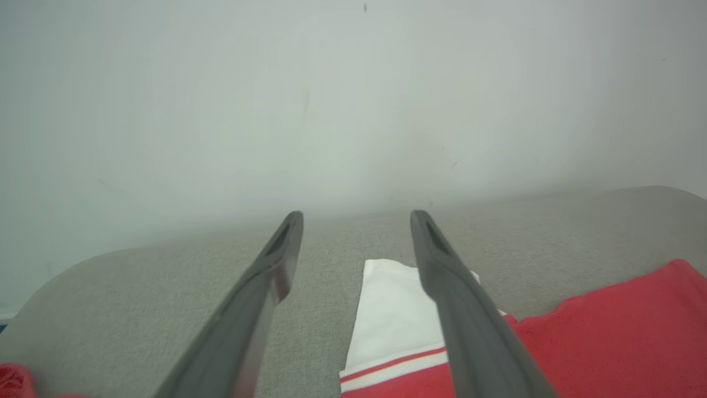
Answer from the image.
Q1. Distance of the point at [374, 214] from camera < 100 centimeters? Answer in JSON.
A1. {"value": true}

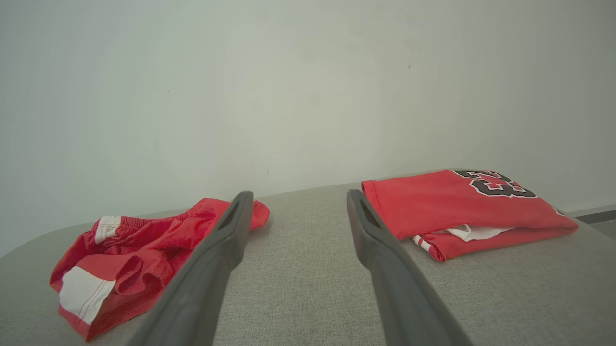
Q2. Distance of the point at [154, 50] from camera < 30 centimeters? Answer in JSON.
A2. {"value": false}

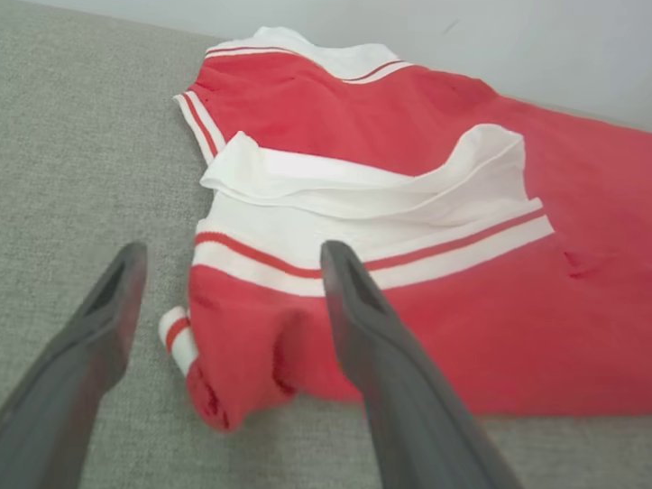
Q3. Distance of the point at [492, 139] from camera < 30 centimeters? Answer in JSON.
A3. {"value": true}

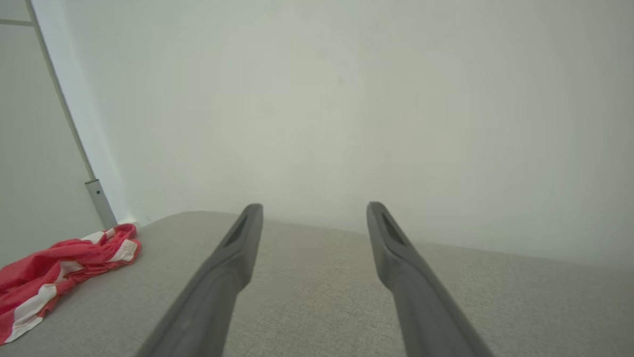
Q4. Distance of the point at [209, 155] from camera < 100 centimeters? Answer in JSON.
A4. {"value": true}

